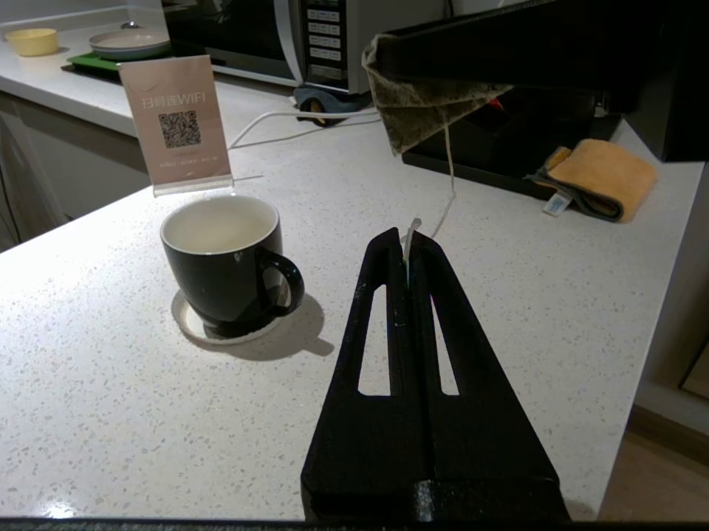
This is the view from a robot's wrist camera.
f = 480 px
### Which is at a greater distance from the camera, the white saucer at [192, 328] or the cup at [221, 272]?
The white saucer.

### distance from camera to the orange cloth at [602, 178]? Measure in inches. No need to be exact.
22 inches.

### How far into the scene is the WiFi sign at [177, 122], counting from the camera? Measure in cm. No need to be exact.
58 centimetres.

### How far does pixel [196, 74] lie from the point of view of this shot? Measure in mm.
555 millimetres.

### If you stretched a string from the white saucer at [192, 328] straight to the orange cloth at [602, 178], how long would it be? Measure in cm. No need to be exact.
49 centimetres.

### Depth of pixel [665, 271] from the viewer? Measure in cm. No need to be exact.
47 centimetres.

